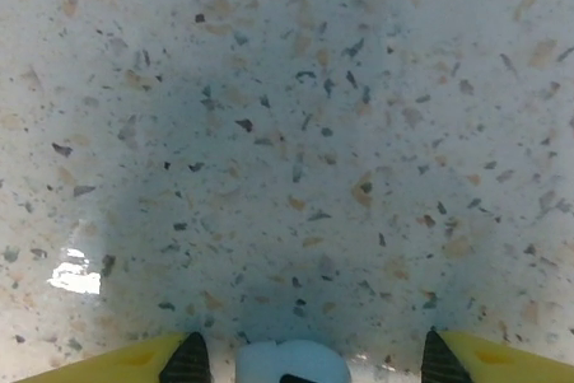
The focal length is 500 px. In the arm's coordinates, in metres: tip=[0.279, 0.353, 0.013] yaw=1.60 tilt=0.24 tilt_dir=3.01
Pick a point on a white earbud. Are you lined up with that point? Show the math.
White earbud: pixel (293, 382)
Going straight down, the gripper lands at: (312, 356)
Offset right in the image ≈ -0.003 m
Offset up in the image ≈ 0.001 m
Image right, in the arm's axes = (cos(yaw), sin(yaw)) = (cos(1.60), sin(1.60)) = (-0.029, 1.000)
Image up, in the arm's axes = (-sin(yaw), cos(yaw)) = (-1.000, -0.029)
Move = offset right × image right + offset up × image up = -0.003 × (-0.029, 1.000) + 0.001 × (-1.000, -0.029) = (-0.001, -0.003) m
Target = tip + move = (0.279, 0.353) + (-0.001, -0.003) = (0.278, 0.350) m
Distance to move = √((-0.001)² + (-0.003)²) = 0.003 m
Lined up (within 0.02 m)? 0.003 < 0.02, so yes
